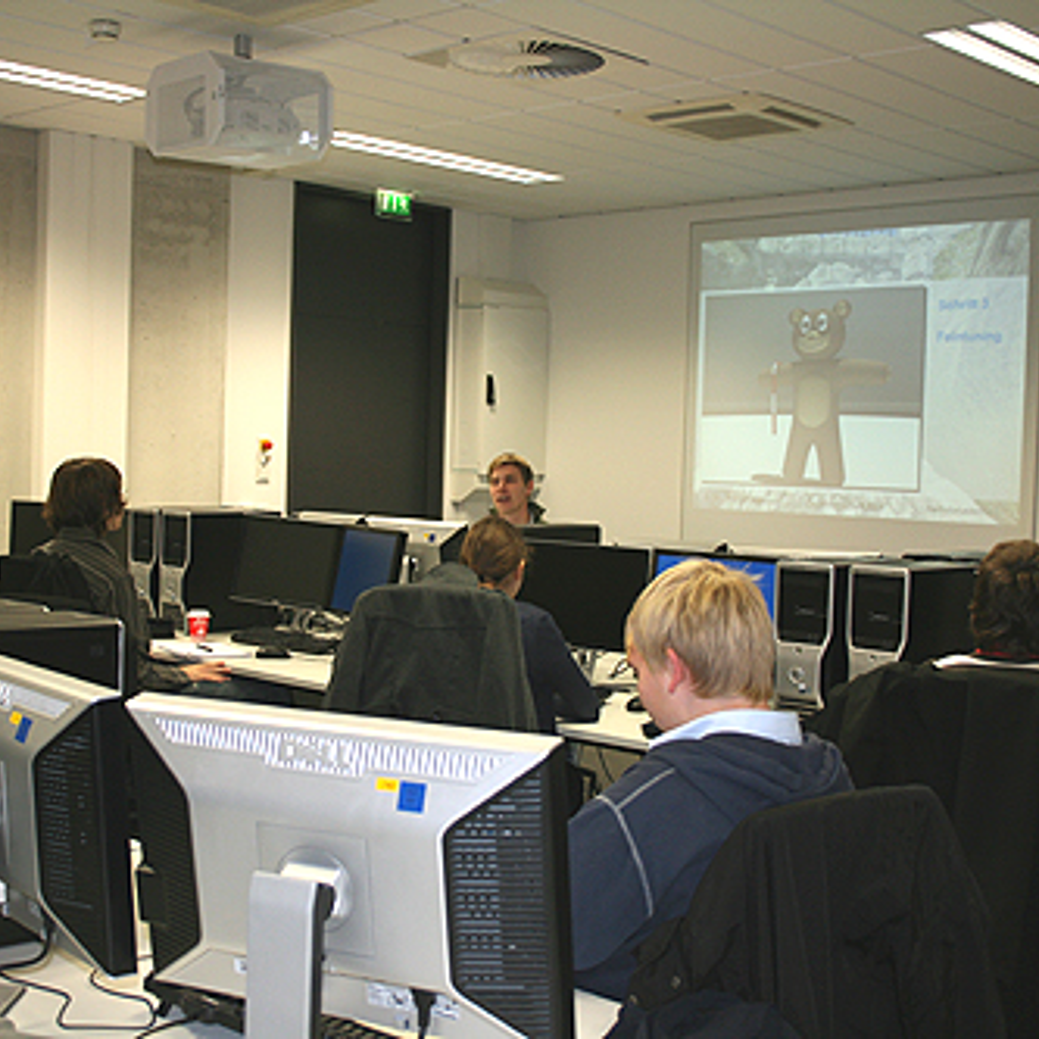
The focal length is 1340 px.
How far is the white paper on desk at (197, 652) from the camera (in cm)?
482.4
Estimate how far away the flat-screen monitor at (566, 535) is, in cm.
517.6
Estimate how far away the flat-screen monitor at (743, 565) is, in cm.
411.3
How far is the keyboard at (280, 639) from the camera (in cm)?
505.3
